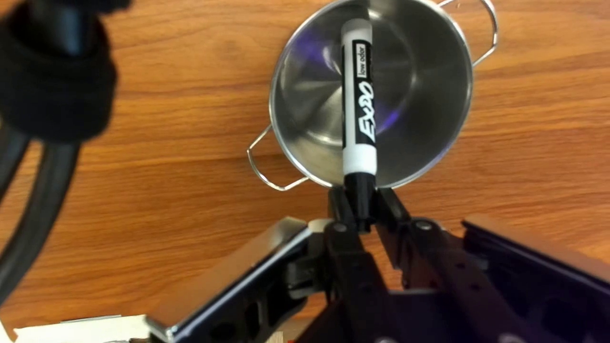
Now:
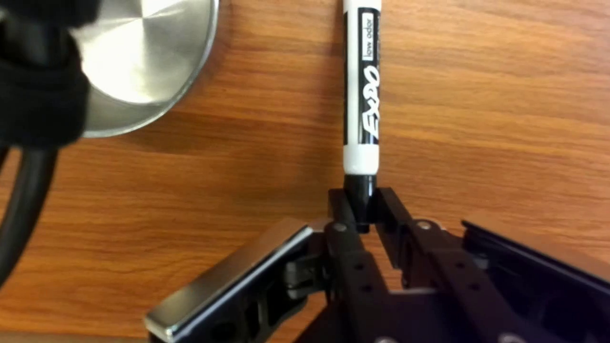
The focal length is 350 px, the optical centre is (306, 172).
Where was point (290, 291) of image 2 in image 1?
on the gripper
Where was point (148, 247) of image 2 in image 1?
hidden
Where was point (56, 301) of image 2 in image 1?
hidden
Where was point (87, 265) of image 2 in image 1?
hidden
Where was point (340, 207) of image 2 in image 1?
on the gripper
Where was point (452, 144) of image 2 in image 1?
[585, 129]
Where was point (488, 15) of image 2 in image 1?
out of view
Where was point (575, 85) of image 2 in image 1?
out of view
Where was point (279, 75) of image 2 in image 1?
hidden
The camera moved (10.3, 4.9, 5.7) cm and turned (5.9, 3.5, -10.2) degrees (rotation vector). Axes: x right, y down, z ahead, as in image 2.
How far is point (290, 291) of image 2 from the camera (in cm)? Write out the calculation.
Same point in image 1: it moves with the camera, so can't triangulate
Depth ≈ 12.2 cm
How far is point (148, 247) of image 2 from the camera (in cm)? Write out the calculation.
Same point in image 1: hidden, so can't triangulate
Depth ≈ 22.4 cm
